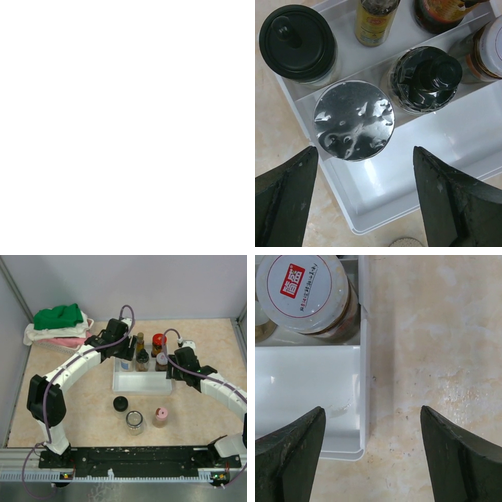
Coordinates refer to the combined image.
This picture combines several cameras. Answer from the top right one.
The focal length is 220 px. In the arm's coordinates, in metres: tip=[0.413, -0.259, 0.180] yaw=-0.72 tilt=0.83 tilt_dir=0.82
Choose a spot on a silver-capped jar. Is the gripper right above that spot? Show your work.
Silver-capped jar: at (354, 119)
Where the gripper would land: (364, 151)
Offset right in the picture ≈ -0.007 m
Offset up in the picture ≈ 0.022 m
Picture right, in the arm's axes = (cos(yaw), sin(yaw)) = (cos(-0.72), sin(-0.72)) = (0.752, -0.659)
Picture up, in the arm's axes = (-sin(yaw), cos(yaw)) = (0.659, 0.752)
Move = offset right × picture right + offset up × picture up = -0.007 × (0.752, -0.659) + 0.022 × (0.659, 0.752) = (0.009, 0.021) m
Target = tip + move = (0.413, -0.259) + (0.009, 0.021) = (0.422, -0.238) m
Distance to move = √(0.009² + 0.021²) = 0.023 m
Lined up (within 0.02 m)? 0.023 ≥ 0.02, so no
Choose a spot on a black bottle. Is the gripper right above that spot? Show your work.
Black bottle: at (428, 77)
Where the gripper would land: (364, 151)
Offset right in the picture ≈ 0.049 m
Offset up in the picture ≈ 0.053 m
Picture right, in the arm's axes = (cos(yaw), sin(yaw)) = (cos(-0.72), sin(-0.72)) = (0.752, -0.659)
Picture up, in the arm's axes = (-sin(yaw), cos(yaw)) = (0.659, 0.752)
Move = offset right × picture right + offset up × picture up = 0.049 × (0.752, -0.659) + 0.053 × (0.659, 0.752) = (0.072, 0.008) m
Target = tip + move = (0.413, -0.259) + (0.072, 0.008) = (0.485, -0.251) m
Distance to move = √(0.072² + 0.008²) = 0.072 m
Lined up (within 0.02 m)? 0.072 ≥ 0.02, so no
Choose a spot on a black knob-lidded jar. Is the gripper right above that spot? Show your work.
Black knob-lidded jar: at (297, 42)
Where the gripper would land: (364, 151)
Offset right in the picture ≈ -0.051 m
Offset up in the picture ≈ 0.081 m
Picture right, in the arm's axes = (cos(yaw), sin(yaw)) = (cos(-0.72), sin(-0.72)) = (0.752, -0.659)
Picture up, in the arm's axes = (-sin(yaw), cos(yaw)) = (0.659, 0.752)
Move = offset right × picture right + offset up × picture up = -0.051 × (0.752, -0.659) + 0.081 × (0.659, 0.752) = (0.015, 0.095) m
Target = tip + move = (0.413, -0.259) + (0.015, 0.095) = (0.428, -0.164) m
Distance to move = √(0.015² + 0.095²) = 0.096 m
Lined up (within 0.02 m)? 0.096 ≥ 0.02, so no
